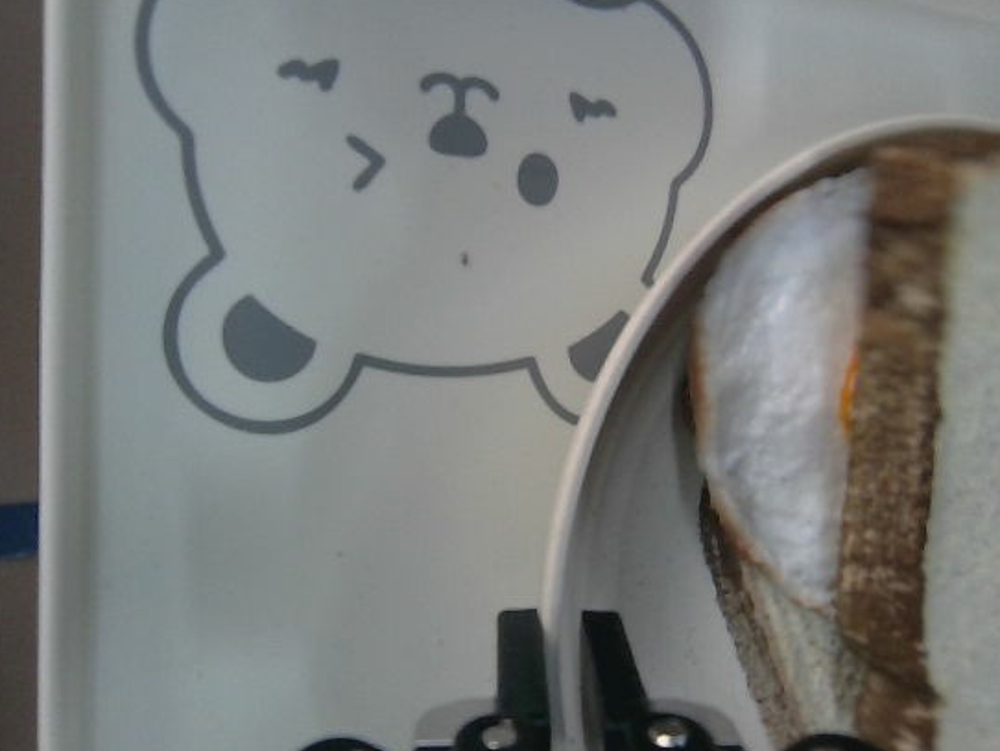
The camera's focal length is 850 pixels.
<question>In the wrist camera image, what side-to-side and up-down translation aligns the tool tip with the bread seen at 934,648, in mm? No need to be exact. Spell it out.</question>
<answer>Right: seventy-three millimetres, up: two millimetres</answer>
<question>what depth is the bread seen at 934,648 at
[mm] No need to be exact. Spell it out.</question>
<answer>One hundred sixty-four millimetres</answer>
